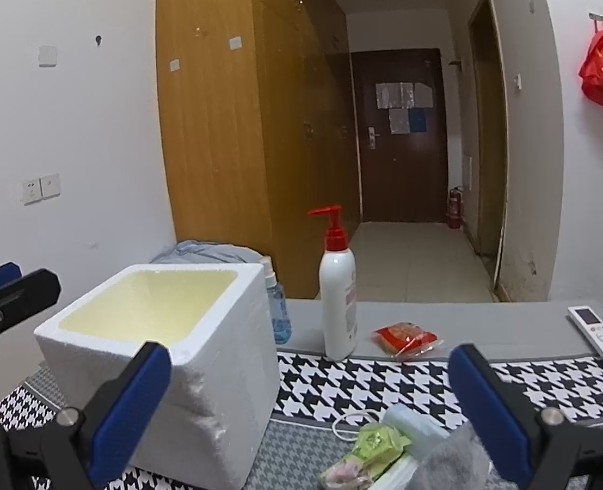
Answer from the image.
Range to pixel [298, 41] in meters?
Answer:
1.81 meters
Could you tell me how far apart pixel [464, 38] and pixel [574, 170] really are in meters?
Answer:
2.23 meters
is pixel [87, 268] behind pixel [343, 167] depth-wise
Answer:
No
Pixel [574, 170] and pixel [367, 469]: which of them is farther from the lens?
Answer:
Pixel [574, 170]
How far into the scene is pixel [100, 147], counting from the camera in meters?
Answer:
1.22 meters
